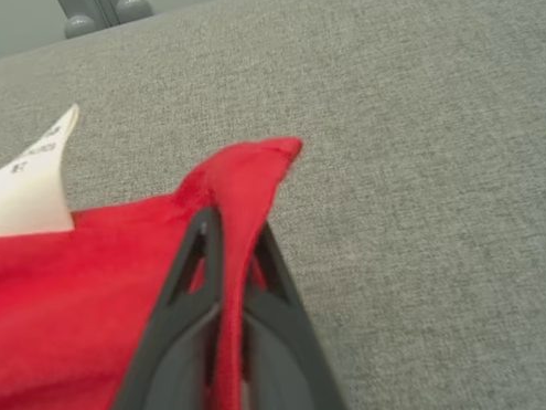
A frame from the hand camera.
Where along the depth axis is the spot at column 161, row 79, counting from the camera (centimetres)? Around 25.4 cm
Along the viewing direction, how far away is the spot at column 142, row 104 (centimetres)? Around 24.2 cm
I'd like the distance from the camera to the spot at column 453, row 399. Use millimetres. Around 144 mm
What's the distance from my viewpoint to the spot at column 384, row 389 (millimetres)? Around 147 mm
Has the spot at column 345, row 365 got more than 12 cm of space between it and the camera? Yep
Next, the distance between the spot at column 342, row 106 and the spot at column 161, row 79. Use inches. Around 3.5 in
